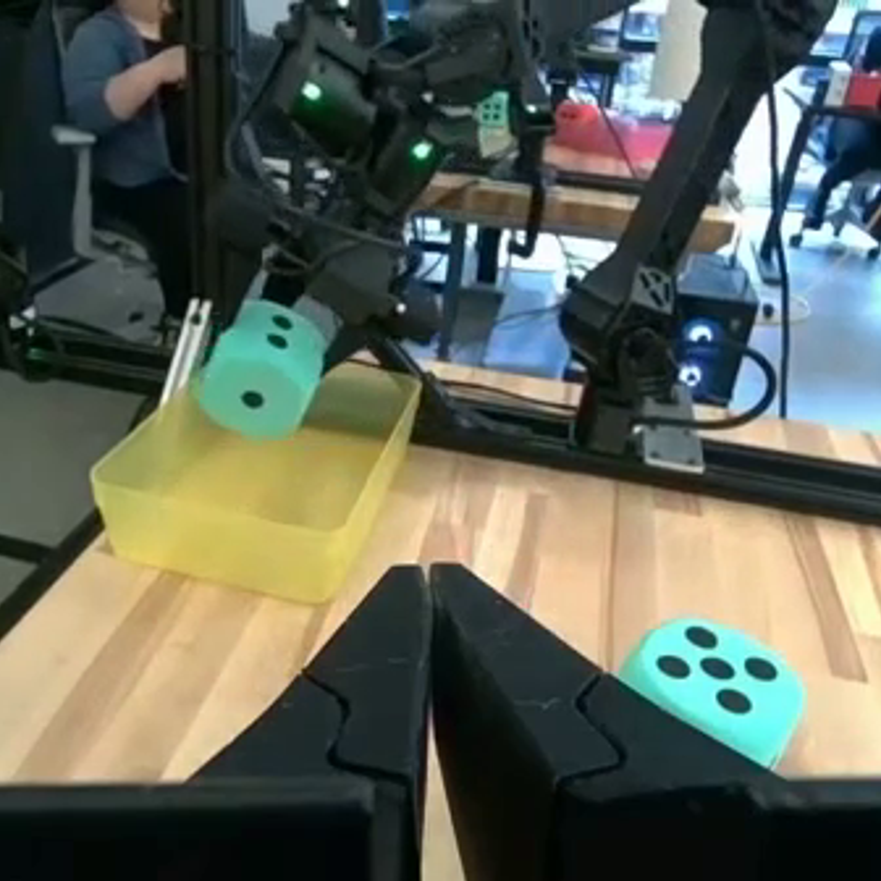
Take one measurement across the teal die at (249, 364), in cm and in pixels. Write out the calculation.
Actual size ≈ 8.0 cm
Opposite edges: (213, 346), (312, 396)
Size in pixels = √((312 − 213)² + (396 − 346)²) = 111 px
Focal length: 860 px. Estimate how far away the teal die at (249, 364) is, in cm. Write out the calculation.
Distance = focal length × actual size ÷ size in pixels = 860 × 8.0 ÷ 111 = 62.0 cm
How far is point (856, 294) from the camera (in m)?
3.810
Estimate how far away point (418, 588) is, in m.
0.096
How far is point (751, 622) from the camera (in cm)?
59.4
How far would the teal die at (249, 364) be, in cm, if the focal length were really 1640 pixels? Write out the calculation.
Distance = focal length × actual size ÷ size in pixels = 1640 × 8.0 ÷ 111 = 118.2 cm
